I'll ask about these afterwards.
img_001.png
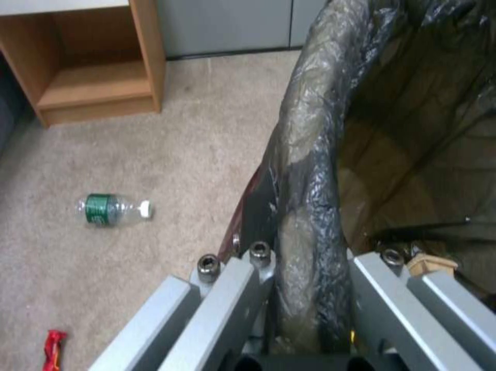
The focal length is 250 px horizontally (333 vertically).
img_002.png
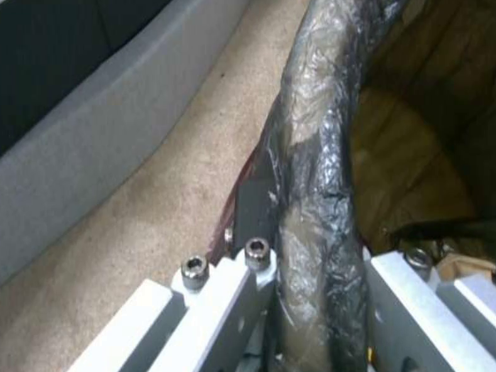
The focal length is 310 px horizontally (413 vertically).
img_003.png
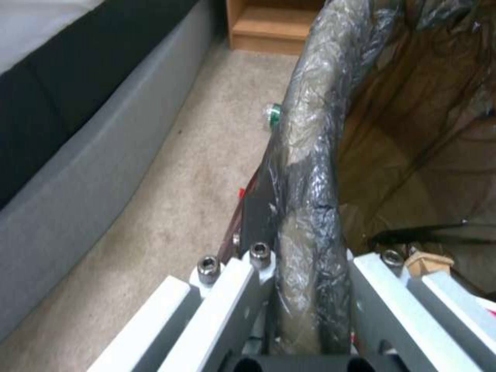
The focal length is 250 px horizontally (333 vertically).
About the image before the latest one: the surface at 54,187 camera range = 48.5 cm.
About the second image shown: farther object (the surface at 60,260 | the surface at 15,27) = The surface at 60,260.
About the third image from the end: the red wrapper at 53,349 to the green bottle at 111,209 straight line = 23.4 cm.
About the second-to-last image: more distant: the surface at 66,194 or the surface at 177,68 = The surface at 177,68.
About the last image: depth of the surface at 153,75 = 65.5 cm.
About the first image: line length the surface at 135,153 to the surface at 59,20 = 55.6 cm.
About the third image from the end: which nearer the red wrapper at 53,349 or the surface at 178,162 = The red wrapper at 53,349.
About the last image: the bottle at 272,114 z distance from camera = 73.3 cm.
